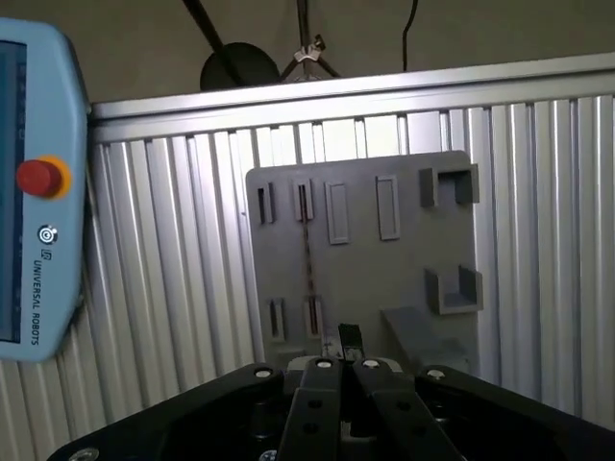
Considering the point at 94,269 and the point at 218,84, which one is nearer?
the point at 94,269

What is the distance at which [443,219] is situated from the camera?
35.3cm

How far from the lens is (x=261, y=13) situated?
3.640 ft

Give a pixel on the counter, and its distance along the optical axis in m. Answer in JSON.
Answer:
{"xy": [172, 288], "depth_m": 0.370}

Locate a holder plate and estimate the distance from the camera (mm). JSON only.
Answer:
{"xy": [404, 279], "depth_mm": 359}

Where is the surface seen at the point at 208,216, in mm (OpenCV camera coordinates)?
(-95, -17, 360)

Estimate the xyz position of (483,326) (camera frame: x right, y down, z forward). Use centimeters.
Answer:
(17.2, 9.0, 37.1)

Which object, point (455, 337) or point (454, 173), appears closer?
point (454, 173)

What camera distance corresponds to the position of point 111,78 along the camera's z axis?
43.37 inches

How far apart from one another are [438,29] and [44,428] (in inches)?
49.53

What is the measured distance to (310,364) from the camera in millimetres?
122

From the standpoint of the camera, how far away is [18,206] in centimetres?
32.5

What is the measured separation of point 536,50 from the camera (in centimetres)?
111.4

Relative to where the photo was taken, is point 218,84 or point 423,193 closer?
point 423,193

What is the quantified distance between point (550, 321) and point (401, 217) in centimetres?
18.2

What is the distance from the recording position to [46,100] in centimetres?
30.7

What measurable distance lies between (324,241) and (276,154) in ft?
0.305

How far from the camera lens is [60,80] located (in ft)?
0.999

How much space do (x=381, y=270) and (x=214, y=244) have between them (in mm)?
161
